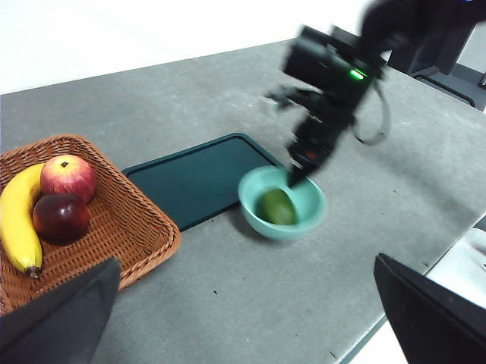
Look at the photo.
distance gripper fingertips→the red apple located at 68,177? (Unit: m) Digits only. 0.414
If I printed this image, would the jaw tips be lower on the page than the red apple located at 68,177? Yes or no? yes
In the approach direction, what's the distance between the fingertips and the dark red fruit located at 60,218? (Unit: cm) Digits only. 27.7
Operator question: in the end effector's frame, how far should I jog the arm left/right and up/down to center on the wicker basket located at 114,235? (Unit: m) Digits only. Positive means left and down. 0.186, 0.164
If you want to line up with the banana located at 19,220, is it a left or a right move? left
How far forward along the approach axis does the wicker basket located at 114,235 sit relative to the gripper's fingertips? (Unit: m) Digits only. 0.314
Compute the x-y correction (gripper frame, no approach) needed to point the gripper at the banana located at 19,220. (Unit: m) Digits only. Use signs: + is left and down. 0.283, 0.122
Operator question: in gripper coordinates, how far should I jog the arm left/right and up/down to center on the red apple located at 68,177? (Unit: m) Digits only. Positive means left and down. 0.239, 0.083
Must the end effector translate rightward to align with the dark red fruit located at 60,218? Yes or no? no
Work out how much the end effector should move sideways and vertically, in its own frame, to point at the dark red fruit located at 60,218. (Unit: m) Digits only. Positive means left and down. 0.232, 0.120
